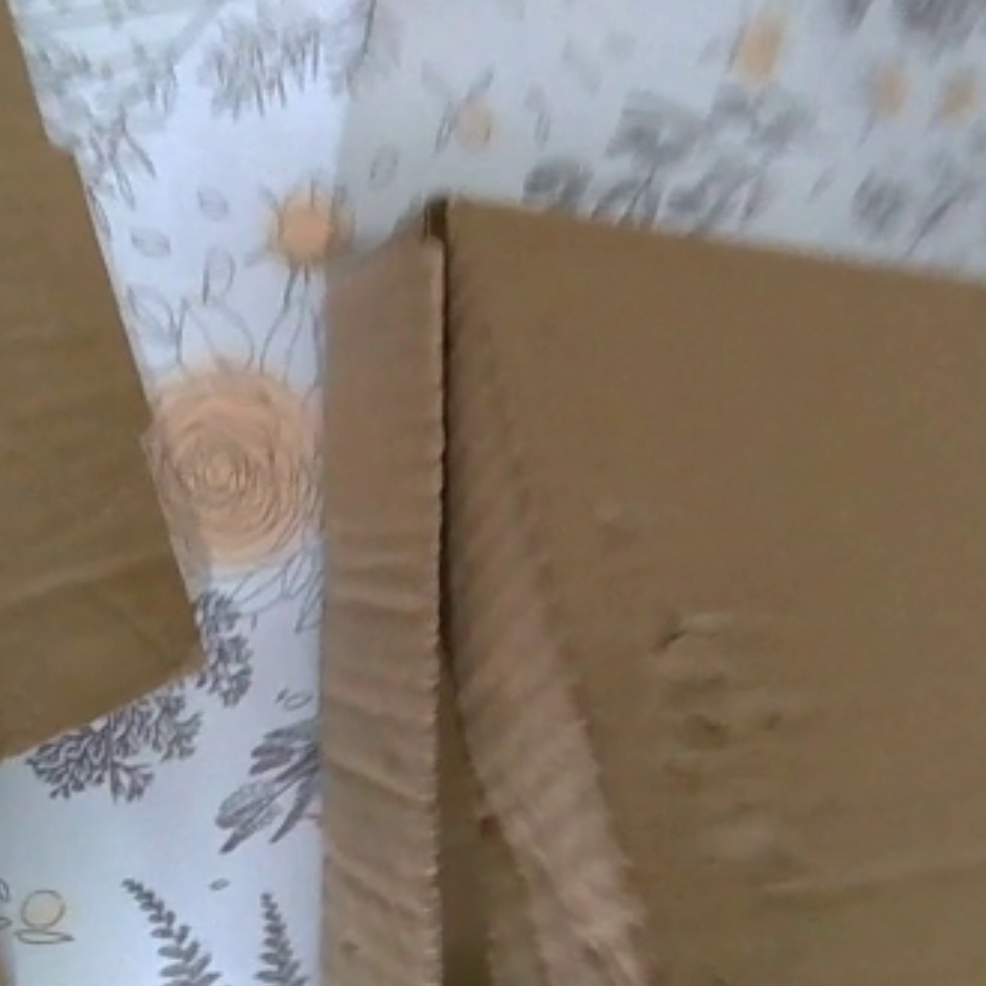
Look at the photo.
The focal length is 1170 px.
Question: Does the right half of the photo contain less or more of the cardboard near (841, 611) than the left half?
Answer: More.

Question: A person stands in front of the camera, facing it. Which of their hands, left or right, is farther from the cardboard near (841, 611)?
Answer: Right.

